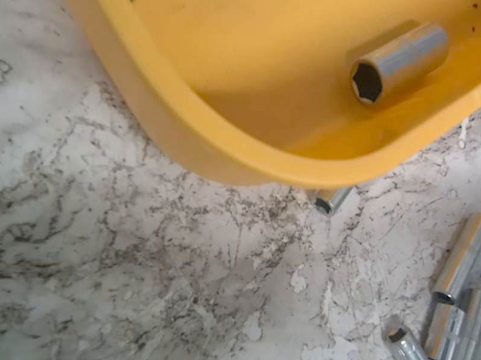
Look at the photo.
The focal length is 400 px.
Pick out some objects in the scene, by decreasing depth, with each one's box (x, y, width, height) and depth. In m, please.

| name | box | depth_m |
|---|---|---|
| silver metal socket | [351, 23, 98, 81] | 0.165 |
| silver metal socket | [309, 187, 44, 29] | 0.155 |

